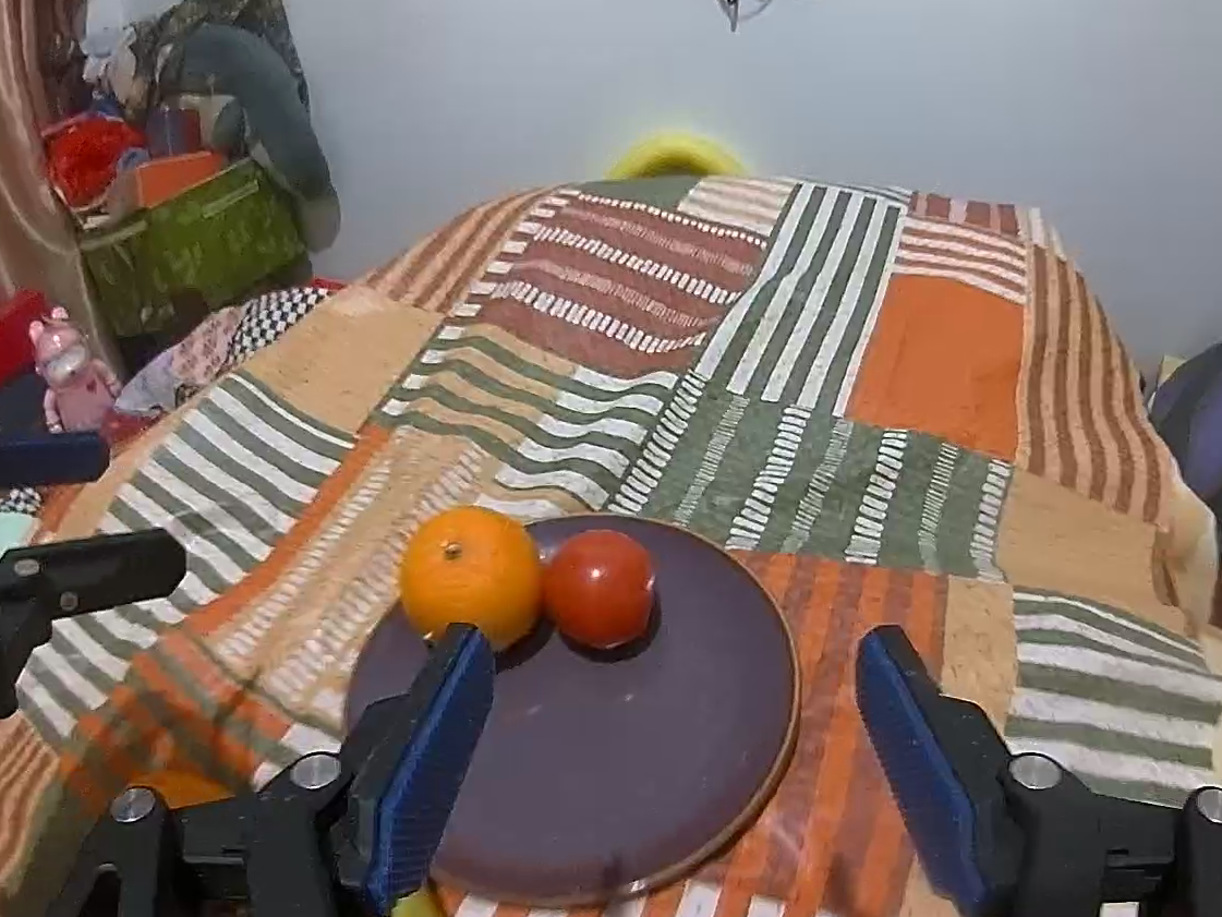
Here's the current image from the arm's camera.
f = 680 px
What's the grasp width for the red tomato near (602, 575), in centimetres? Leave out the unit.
4.6
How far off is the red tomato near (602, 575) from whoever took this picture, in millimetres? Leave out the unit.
275
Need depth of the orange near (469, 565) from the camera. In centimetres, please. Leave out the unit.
26.9
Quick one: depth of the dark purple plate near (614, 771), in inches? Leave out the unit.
9.6
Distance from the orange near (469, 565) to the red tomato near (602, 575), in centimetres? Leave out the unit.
5.6
